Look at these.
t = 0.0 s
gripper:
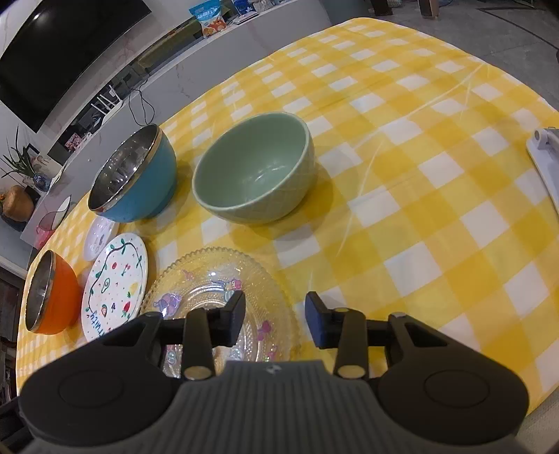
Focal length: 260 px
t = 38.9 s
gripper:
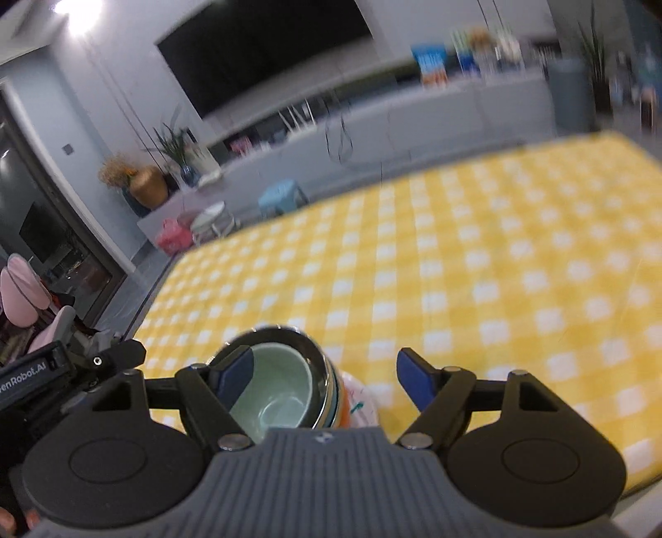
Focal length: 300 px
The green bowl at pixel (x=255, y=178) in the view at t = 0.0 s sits 22 cm from the camera.
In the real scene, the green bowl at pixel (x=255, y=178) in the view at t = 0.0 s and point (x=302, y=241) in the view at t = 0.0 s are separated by 7 cm, point to point.
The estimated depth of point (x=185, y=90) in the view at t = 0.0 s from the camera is 129 cm.
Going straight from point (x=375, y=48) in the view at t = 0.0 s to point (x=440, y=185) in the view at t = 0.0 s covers 25 cm.
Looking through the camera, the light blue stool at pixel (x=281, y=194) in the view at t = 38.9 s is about 147 cm away.
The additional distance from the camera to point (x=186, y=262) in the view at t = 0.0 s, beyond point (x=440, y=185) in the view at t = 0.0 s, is 6 cm.
